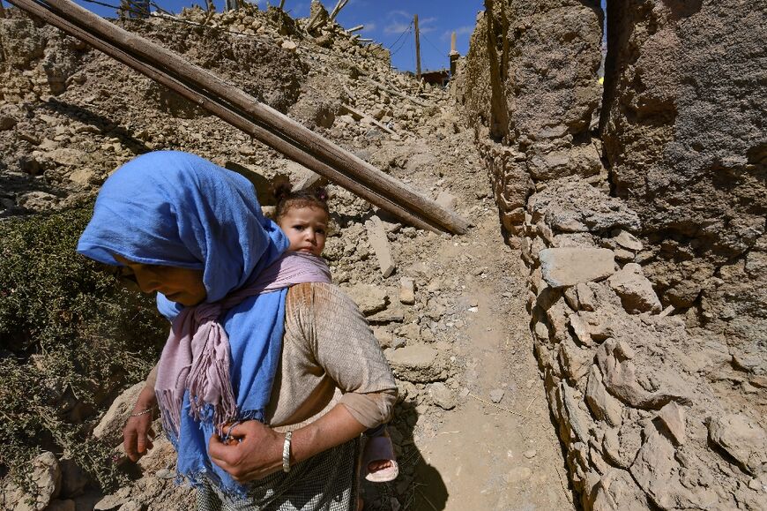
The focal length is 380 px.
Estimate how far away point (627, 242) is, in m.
2.469
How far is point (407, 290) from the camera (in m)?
3.433
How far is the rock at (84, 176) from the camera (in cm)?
410.9
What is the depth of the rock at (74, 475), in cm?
224.2
